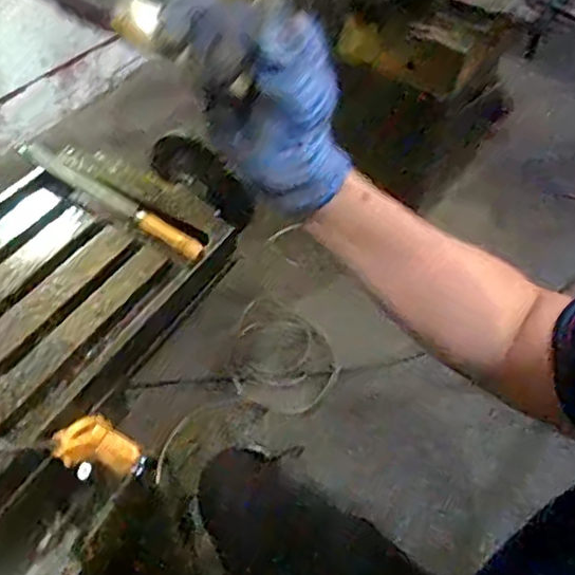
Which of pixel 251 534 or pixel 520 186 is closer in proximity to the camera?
pixel 520 186

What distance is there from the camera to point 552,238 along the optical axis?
1.682ft

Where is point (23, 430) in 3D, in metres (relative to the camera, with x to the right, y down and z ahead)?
(-0.217, 0.118, 0.517)

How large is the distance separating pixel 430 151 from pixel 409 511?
36.2cm

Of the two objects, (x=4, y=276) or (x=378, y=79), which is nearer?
(x=378, y=79)

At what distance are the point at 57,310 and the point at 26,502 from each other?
190mm

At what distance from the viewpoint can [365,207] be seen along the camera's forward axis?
38.1 cm

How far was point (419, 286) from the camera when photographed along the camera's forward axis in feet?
1.365

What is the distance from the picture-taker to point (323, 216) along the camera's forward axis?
1.245 ft

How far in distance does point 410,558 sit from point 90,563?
0.313m

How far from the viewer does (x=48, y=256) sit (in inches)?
24.50

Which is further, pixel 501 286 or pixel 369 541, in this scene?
pixel 369 541

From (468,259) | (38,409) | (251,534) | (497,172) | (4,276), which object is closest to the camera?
(468,259)

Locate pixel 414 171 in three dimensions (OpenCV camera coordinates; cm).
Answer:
(10.5, -9.6, 51.4)

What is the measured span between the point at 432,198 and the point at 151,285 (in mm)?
281

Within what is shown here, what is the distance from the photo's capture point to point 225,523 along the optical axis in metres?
0.651

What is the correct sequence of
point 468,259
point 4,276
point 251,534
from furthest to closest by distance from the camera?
point 251,534 > point 4,276 > point 468,259

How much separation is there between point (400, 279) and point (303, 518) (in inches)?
13.60

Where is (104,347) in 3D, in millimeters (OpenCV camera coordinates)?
(-167, 54, 569)

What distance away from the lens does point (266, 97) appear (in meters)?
0.313

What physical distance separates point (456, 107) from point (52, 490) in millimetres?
508

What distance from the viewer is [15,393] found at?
0.531 metres

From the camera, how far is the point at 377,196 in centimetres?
38.3
